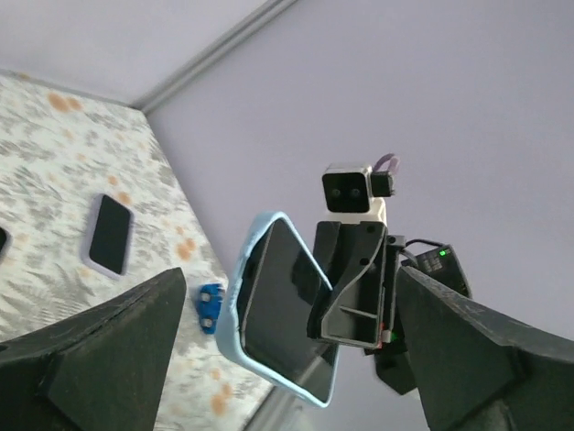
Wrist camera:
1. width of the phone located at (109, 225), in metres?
I'd put it at 0.073 metres.
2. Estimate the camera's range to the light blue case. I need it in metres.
0.169 metres, roughly.
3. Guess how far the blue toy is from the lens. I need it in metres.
Approximately 0.762 metres.
